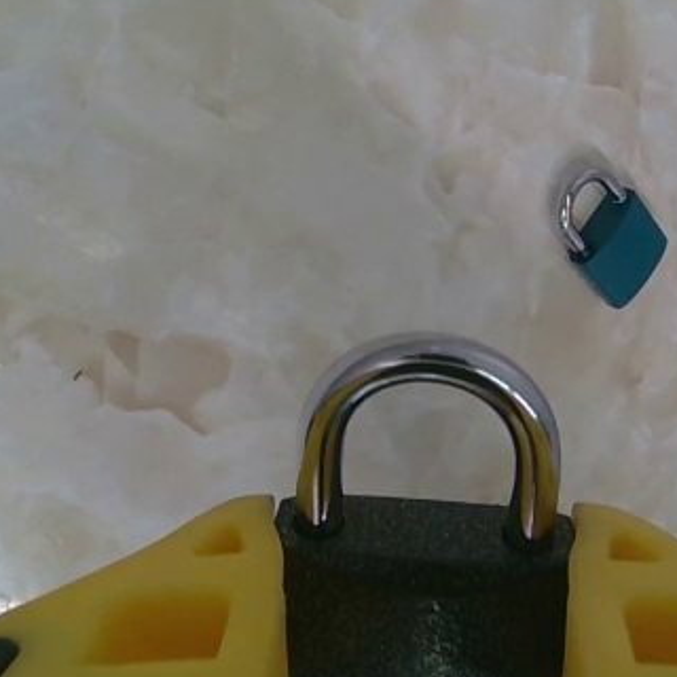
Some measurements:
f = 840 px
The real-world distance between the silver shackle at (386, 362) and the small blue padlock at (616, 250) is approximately 256 mm.
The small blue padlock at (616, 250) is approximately 36 mm in width.
